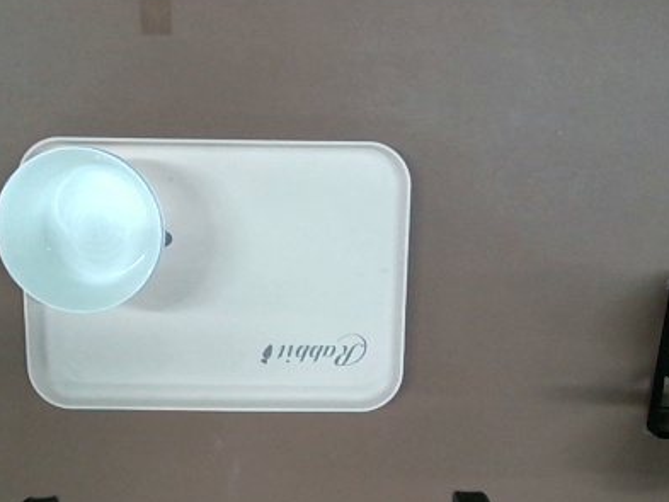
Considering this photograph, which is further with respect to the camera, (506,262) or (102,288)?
(506,262)

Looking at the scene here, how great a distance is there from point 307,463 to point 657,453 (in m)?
0.302

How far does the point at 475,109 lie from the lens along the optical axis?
0.522 meters

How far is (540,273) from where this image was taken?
0.546 meters

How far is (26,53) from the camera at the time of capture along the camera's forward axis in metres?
0.493

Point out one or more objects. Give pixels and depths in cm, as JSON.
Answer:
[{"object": "tray", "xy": [263, 268], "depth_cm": 52.9}, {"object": "bowl", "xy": [80, 225], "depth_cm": 50.1}]

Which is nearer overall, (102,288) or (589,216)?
(102,288)

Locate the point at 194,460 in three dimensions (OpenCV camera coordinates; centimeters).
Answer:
(-11.9, 17.8, 55.1)

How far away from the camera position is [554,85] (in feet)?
1.716

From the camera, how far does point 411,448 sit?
56.2 cm

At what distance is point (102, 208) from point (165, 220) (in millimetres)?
49

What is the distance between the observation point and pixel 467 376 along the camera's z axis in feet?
1.824

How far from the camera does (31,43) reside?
492mm

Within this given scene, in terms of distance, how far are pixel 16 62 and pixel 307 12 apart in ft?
0.742

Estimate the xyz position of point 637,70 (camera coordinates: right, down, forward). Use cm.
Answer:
(23.6, -14.1, 52.5)

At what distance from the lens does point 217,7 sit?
497mm

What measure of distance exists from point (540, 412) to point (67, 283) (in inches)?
15.75
